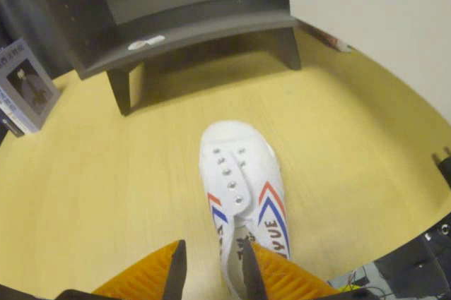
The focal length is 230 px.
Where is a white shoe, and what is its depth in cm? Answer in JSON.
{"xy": [239, 162], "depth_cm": 23.2}
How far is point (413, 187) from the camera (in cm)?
23.3
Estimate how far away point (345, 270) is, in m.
0.20
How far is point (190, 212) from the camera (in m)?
0.27
